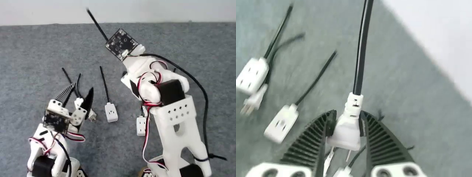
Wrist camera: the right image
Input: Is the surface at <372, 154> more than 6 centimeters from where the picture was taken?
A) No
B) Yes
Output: B
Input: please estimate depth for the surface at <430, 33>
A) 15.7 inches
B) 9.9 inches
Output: A
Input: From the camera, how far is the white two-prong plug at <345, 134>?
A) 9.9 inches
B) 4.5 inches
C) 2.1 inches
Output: B
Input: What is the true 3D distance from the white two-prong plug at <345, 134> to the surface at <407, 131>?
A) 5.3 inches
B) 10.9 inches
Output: B
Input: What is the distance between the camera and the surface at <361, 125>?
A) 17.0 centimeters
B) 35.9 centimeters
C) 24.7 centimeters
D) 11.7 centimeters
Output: D
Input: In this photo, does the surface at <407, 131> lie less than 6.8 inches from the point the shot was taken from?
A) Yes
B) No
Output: B
